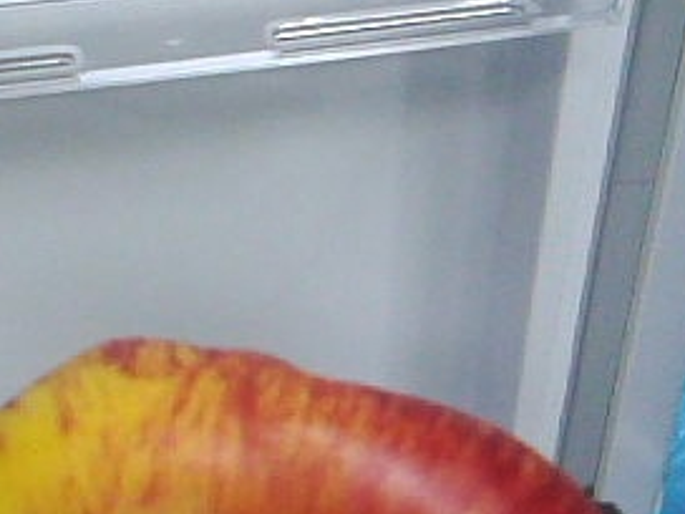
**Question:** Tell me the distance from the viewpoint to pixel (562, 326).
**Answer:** approximately 513mm

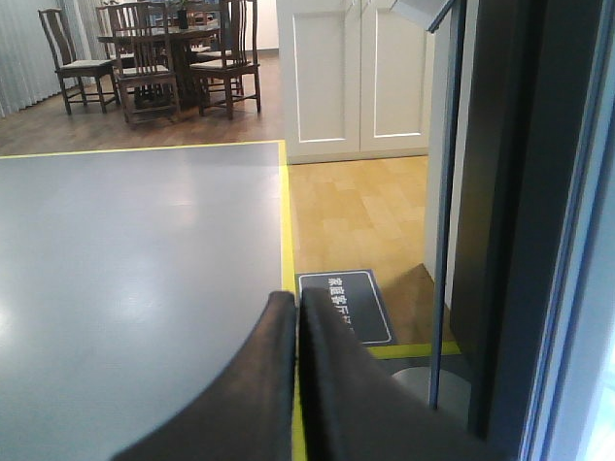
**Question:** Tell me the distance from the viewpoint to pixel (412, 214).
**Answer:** approximately 2401mm

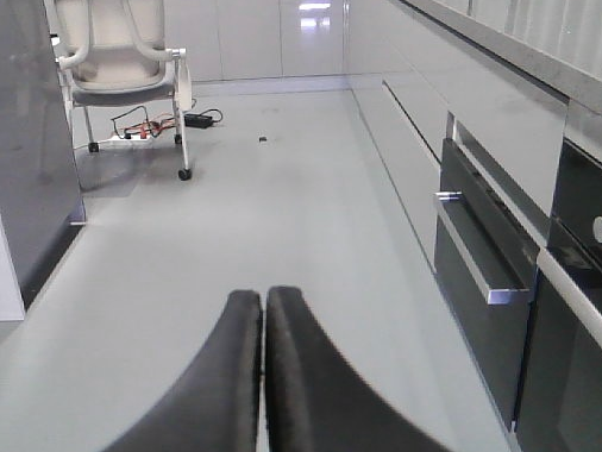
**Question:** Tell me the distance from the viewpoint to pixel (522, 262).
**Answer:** approximately 1022mm

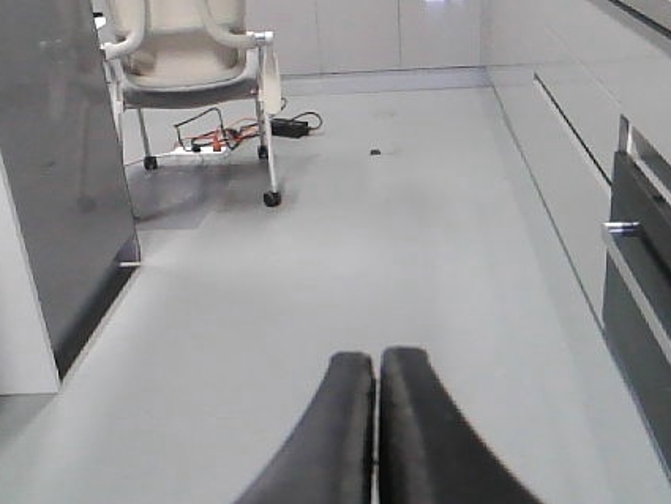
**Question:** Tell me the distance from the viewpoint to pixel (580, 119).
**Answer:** approximately 1741mm

